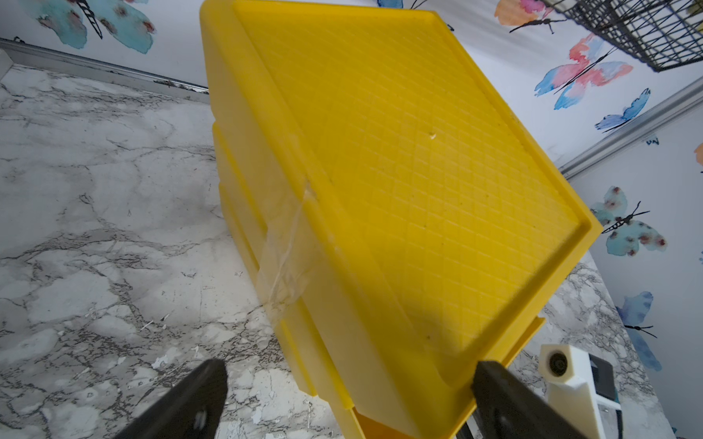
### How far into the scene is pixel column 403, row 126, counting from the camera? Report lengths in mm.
145 mm.

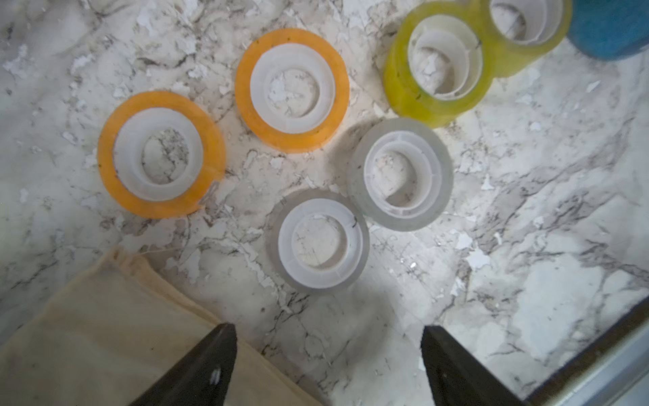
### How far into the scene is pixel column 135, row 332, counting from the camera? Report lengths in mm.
100 mm.

